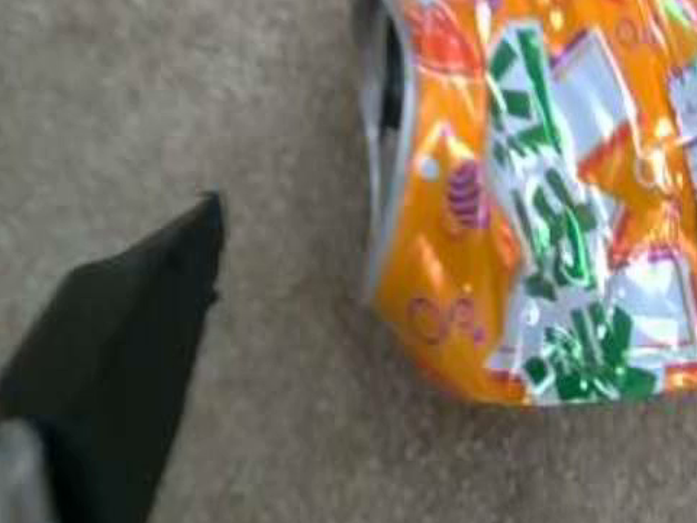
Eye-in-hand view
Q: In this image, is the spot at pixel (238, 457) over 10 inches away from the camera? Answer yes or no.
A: No
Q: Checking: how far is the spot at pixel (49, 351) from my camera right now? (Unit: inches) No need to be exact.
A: About 4 inches
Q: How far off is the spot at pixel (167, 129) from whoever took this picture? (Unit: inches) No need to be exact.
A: About 8 inches
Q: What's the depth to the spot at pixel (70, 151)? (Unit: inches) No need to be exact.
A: About 7 inches
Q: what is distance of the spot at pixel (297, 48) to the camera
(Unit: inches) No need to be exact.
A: About 8 inches
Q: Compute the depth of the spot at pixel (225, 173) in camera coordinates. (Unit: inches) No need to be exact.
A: About 8 inches
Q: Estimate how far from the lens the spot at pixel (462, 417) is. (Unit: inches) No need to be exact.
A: About 8 inches
